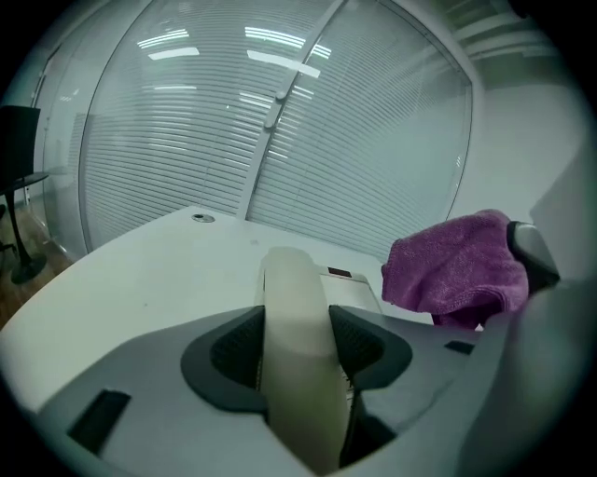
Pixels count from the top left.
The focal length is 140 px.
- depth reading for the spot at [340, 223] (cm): 58
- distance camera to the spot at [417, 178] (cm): 54
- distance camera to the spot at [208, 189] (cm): 44
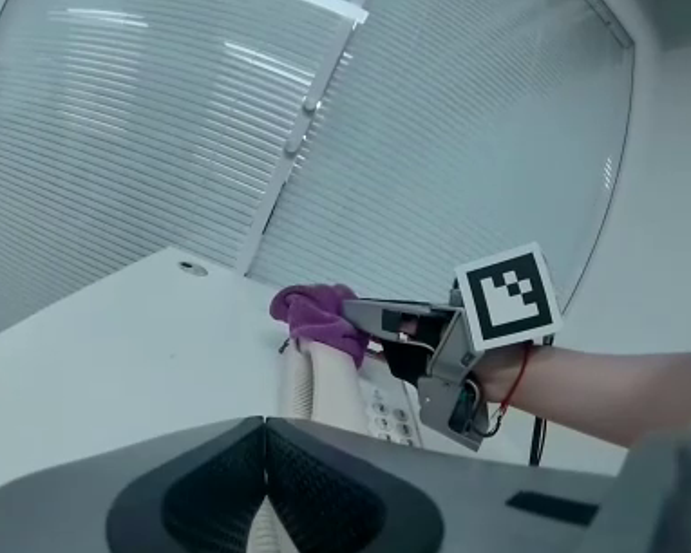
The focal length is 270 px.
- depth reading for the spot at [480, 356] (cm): 19
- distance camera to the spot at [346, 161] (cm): 65
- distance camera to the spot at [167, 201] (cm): 55
